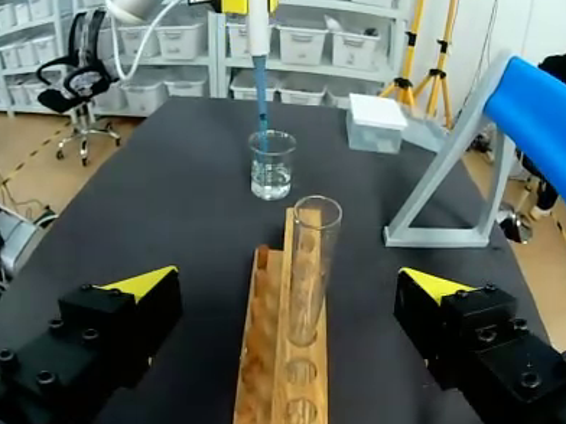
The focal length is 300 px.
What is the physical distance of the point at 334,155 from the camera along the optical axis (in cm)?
53.9

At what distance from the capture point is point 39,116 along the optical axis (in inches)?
87.61

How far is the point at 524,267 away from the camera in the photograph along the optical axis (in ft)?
4.16

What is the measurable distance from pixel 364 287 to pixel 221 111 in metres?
0.50

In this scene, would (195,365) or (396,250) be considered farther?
(396,250)

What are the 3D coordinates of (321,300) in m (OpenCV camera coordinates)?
(0.021, 0.052, 0.170)

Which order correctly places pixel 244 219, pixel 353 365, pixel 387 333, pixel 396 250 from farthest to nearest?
1. pixel 244 219
2. pixel 396 250
3. pixel 387 333
4. pixel 353 365

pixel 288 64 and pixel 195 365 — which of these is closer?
pixel 195 365

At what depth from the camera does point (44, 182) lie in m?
1.54

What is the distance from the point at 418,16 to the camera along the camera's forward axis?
130.2 centimetres

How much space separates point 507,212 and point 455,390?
1765 mm

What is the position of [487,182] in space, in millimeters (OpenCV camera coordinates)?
(1454, -158, 1819)

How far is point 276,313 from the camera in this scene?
0.967 feet

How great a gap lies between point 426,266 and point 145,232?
0.37 meters

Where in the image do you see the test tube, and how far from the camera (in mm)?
(311, 260), 141 mm

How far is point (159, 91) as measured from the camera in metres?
1.89

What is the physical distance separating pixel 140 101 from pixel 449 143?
215.1 cm

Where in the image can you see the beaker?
[272,163]

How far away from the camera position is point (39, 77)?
1447mm
